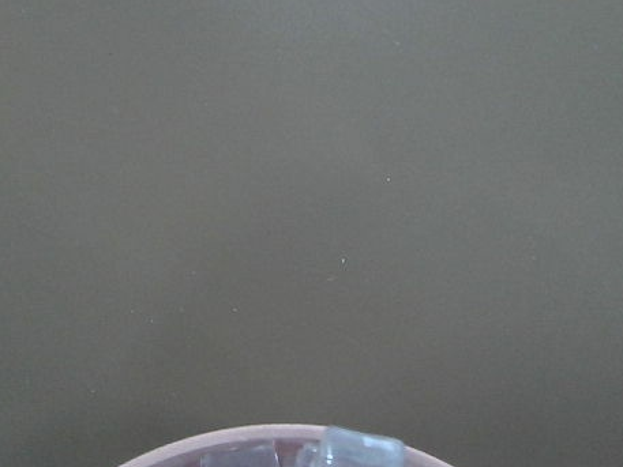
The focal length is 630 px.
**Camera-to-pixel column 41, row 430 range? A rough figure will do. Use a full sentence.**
The distance between the lens and pixel column 41, row 430 is 27 centimetres.

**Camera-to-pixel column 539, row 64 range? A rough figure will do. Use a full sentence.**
The distance between the lens and pixel column 539, row 64 is 29 centimetres.

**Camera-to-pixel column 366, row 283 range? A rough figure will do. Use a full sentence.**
The distance between the lens and pixel column 366, row 283 is 28 centimetres.

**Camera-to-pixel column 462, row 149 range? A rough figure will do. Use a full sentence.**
The distance between the lens and pixel column 462, row 149 is 29 centimetres.

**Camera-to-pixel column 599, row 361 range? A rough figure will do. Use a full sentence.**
The distance between the lens and pixel column 599, row 361 is 27 centimetres.

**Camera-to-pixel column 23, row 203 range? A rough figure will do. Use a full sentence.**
The distance between the lens and pixel column 23, row 203 is 29 centimetres.

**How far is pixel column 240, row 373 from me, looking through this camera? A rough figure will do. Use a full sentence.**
Relative to the camera, pixel column 240, row 373 sits at a depth of 27 centimetres.

